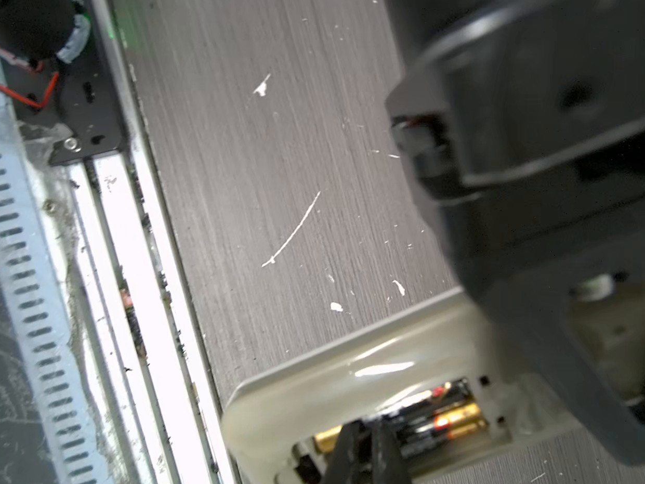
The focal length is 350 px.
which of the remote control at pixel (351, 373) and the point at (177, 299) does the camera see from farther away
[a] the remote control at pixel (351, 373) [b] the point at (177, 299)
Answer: b
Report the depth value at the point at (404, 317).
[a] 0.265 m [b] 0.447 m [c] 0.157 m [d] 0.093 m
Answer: d
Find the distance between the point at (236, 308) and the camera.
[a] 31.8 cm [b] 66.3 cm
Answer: a
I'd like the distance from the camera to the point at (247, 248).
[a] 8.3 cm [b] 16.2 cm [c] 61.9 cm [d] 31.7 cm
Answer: d
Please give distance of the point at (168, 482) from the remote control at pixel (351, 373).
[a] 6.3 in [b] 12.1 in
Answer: b
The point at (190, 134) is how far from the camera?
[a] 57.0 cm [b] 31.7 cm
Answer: b
